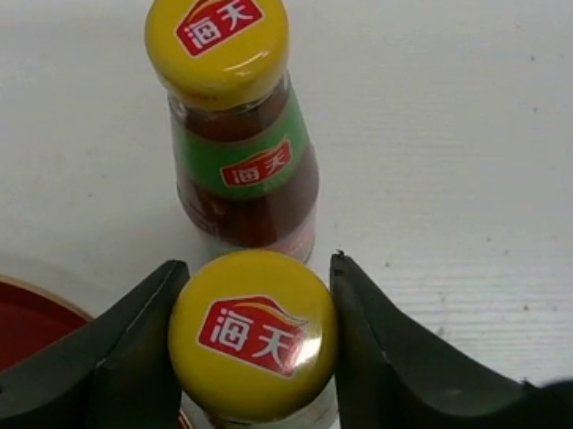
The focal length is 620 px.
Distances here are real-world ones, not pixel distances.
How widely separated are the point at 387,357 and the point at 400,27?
0.302 meters

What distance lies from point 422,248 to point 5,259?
212 mm

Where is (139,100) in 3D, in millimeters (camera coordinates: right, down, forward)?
(-81, -64, 342)

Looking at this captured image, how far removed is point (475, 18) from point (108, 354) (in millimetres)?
329

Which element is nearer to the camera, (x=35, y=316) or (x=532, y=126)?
(x=35, y=316)

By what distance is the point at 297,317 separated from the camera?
0.116 meters

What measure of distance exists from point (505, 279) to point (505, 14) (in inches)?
6.18

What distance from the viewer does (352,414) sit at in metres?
0.104

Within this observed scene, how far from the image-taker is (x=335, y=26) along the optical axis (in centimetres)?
35.6

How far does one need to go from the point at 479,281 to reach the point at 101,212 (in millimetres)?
195

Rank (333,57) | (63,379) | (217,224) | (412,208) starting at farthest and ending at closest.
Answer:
(333,57), (412,208), (217,224), (63,379)

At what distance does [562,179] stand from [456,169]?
5.6cm

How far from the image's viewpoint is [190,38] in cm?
13.6

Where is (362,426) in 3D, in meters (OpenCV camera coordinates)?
(0.011, 0.031, 0.092)

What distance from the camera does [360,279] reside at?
4.88 inches

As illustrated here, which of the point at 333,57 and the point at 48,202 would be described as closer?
the point at 48,202

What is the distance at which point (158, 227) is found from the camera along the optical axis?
1.050 ft

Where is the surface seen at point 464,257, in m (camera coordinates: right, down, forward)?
(0.090, 0.022, 0.314)

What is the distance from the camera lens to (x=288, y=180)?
0.195 meters

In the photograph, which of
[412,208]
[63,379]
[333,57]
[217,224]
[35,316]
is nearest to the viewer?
[63,379]

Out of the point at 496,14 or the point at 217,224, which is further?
the point at 496,14

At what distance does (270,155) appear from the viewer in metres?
0.173

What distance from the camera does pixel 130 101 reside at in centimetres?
34.1
